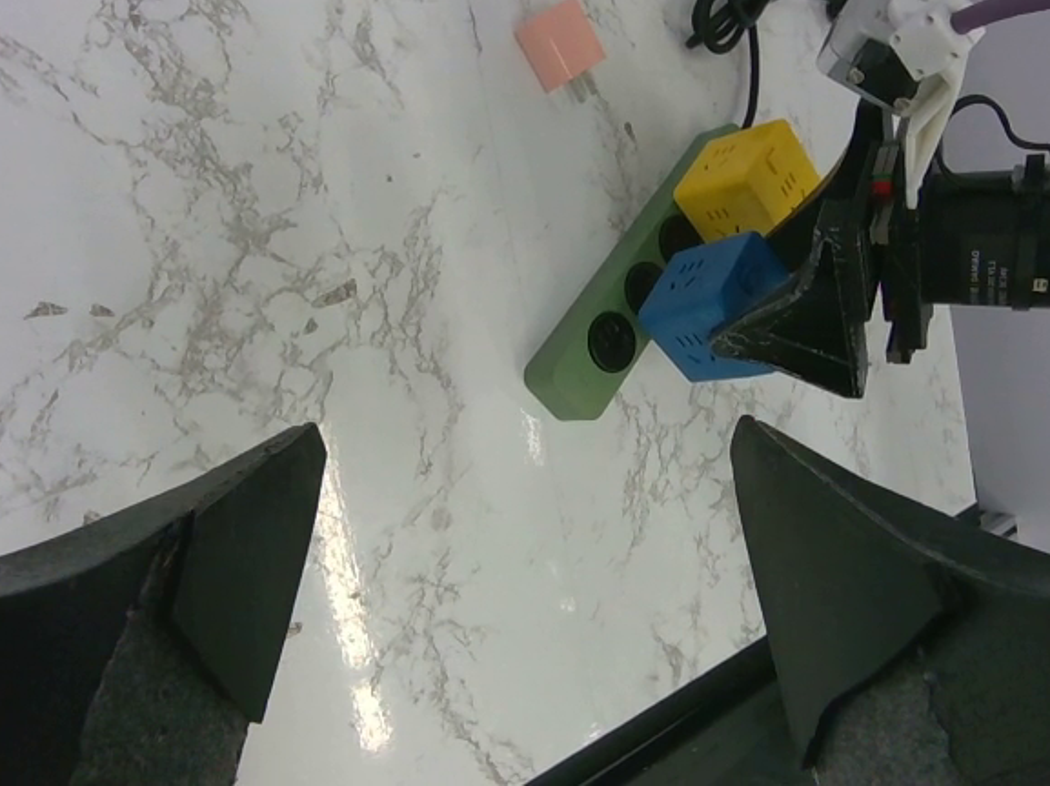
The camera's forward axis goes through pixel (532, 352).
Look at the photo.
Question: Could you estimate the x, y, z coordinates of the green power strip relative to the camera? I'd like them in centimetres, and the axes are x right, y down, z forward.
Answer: [2.6, 1.2, 41.6]

